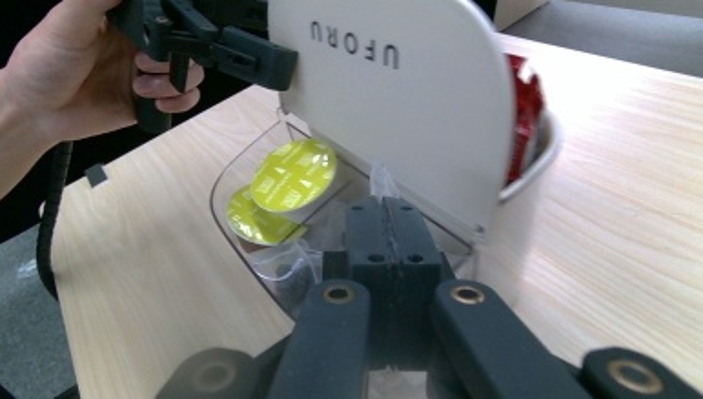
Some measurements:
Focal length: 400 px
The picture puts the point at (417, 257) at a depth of 8 centimetres.
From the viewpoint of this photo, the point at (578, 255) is 29 centimetres away.
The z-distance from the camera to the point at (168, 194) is 43 centimetres.
